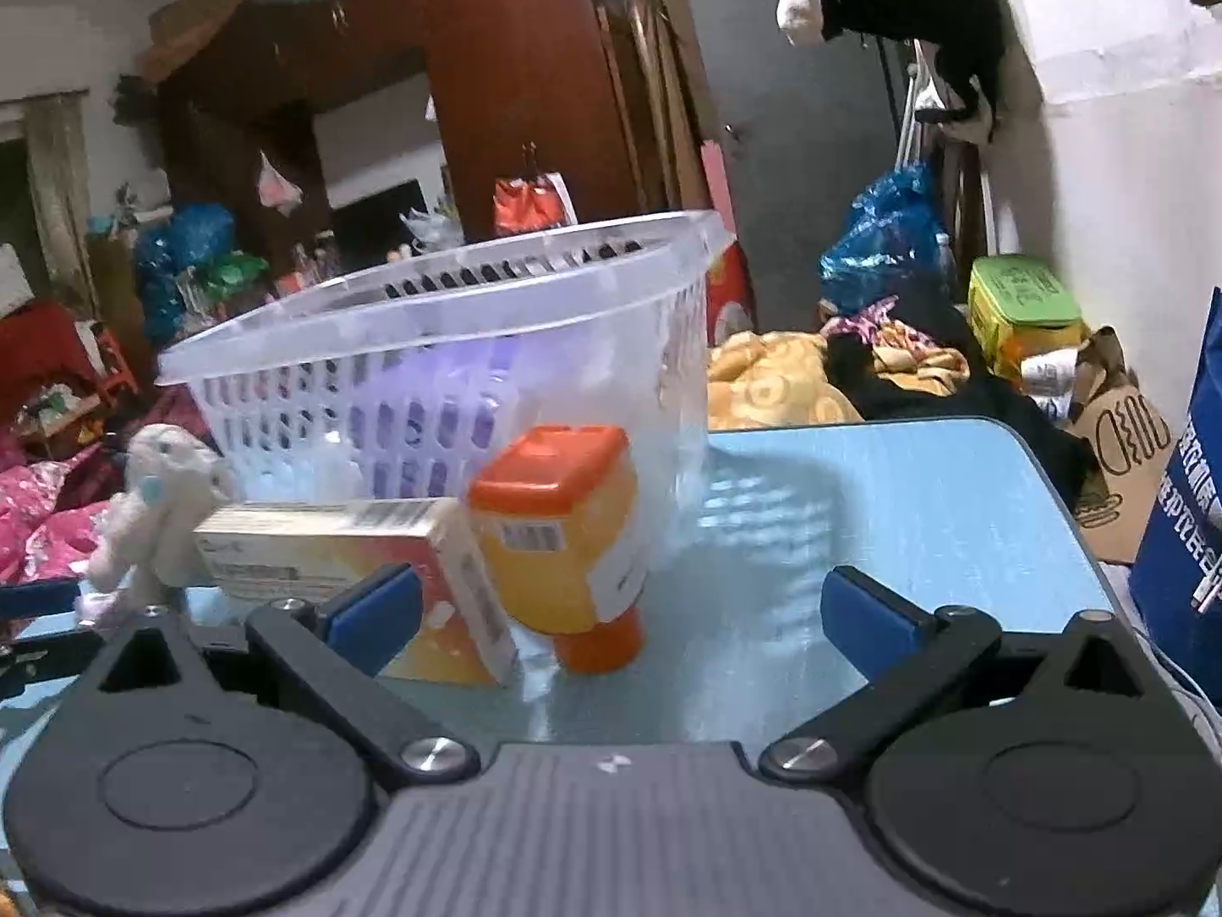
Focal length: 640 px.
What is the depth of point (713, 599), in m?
0.231
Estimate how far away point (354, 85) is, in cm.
250.9
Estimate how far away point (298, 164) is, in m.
2.808
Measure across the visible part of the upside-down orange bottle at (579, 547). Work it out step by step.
Physical span ≈ 4.6 cm
Edges: (482, 557), (634, 542)
Span in the image = √((634 - 482)² + (557 - 542)²) = 153 px
